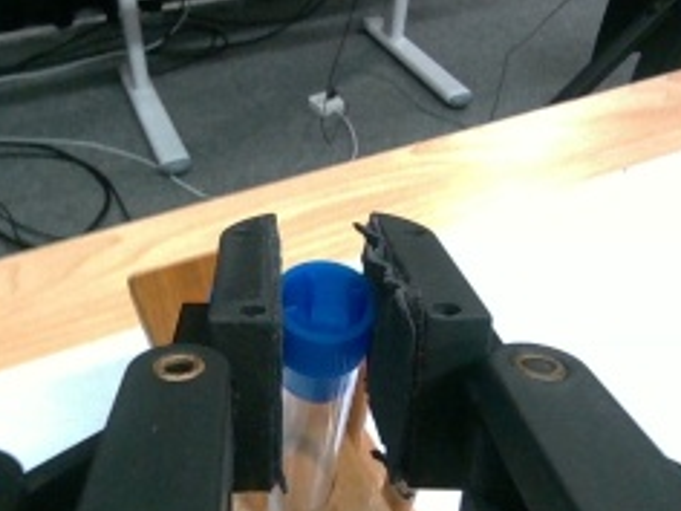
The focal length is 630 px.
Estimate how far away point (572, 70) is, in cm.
166.8
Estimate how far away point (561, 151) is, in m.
0.407
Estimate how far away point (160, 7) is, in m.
1.884
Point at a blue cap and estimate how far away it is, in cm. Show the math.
Position in the image: (327, 295)
Endpoints: (328, 264), (328, 399)
Size in pixels = 399 - 264 = 135 px
Real size ≈ 2.1 cm
Depth = focal length · real size / size in pixels = 630 · 2.1 / 135 = 9.8 cm
